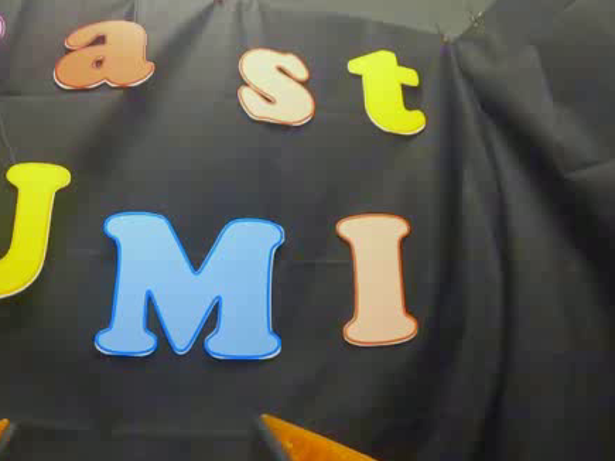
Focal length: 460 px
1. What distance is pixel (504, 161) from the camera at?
~1.149 metres
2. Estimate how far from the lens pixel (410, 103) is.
~1.228 metres
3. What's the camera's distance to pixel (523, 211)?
~1.075 metres
